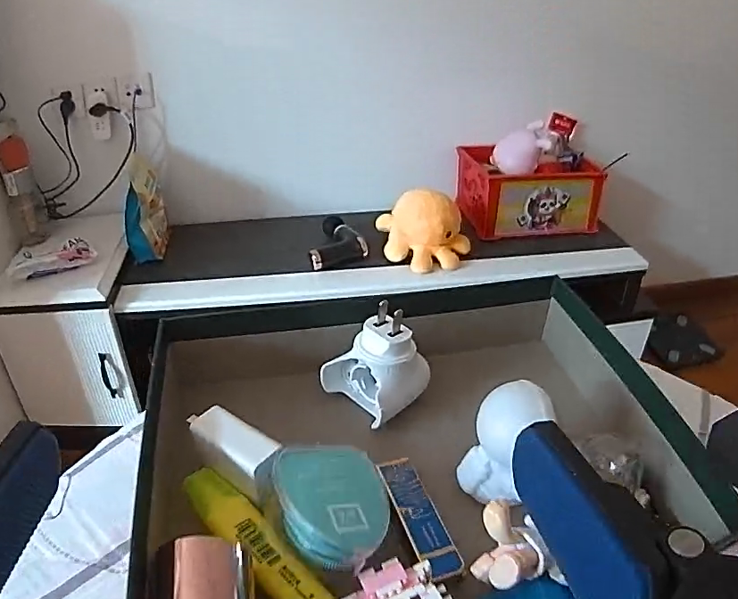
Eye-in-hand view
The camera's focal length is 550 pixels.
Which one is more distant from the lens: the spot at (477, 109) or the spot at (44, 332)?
The spot at (477, 109).
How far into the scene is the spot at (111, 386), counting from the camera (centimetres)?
Roughly 106.5cm.
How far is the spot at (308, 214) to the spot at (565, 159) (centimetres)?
Roughly 67.2cm.
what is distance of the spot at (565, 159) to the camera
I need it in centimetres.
Roughly 129.7cm.
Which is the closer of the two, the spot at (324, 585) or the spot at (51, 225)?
The spot at (324, 585).
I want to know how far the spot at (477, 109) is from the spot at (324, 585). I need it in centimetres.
Roughly 126.9cm.
